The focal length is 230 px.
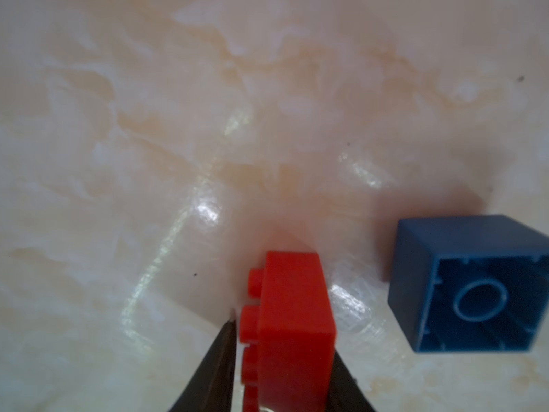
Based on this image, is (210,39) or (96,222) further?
(96,222)

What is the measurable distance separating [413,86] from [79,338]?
0.531ft

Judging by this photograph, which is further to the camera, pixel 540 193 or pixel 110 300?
pixel 110 300

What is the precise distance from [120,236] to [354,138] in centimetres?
8.9

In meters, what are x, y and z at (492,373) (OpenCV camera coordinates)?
(0.095, 0.068, 0.103)

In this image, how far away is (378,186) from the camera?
0.07 m

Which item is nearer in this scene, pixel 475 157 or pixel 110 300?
pixel 475 157

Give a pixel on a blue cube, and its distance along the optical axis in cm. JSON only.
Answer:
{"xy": [475, 282], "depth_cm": 6.2}

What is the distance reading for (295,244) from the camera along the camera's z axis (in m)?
0.08

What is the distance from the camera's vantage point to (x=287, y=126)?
70 millimetres

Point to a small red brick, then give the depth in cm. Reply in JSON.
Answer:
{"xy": [290, 303], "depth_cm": 6.4}

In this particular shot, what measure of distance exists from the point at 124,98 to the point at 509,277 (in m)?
0.12

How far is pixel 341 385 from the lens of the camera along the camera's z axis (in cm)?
6.3

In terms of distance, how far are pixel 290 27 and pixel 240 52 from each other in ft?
0.05

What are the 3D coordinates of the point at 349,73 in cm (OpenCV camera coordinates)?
(2.1, -3.4, 6.4)

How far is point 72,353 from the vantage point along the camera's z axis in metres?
0.11

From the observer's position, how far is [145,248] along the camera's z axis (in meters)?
0.09

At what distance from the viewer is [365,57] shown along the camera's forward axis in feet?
0.20

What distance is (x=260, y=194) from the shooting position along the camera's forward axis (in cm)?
7.8
